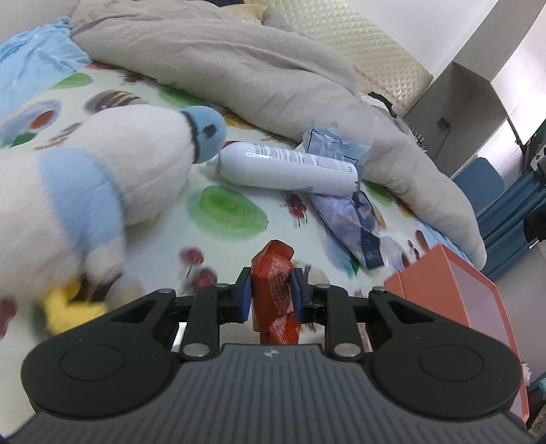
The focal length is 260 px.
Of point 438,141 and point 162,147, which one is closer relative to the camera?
point 162,147

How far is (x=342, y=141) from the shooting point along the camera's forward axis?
46.5 cm

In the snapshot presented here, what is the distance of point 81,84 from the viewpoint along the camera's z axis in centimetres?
29.8

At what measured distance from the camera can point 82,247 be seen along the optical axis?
0.121m

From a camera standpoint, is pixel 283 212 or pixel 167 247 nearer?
pixel 167 247

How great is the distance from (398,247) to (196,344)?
0.503 meters

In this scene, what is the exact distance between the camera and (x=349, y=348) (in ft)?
0.201

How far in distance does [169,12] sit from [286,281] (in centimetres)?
70.8

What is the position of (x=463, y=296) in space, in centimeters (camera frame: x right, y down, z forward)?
(41.2, 16.5, 42.2)

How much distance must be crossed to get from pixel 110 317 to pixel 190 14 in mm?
748

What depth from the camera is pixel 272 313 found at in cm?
13.4

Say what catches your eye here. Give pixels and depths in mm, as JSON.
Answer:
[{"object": "bed", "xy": [228, 211], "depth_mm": 309}]

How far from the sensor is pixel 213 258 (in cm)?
25.9

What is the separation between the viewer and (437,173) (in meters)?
0.727

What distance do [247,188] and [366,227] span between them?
18.5 centimetres

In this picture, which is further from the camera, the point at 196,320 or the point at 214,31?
the point at 214,31

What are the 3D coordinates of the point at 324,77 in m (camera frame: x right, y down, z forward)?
(0.126, -0.351, 0.544)

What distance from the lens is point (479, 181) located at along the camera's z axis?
1320 mm
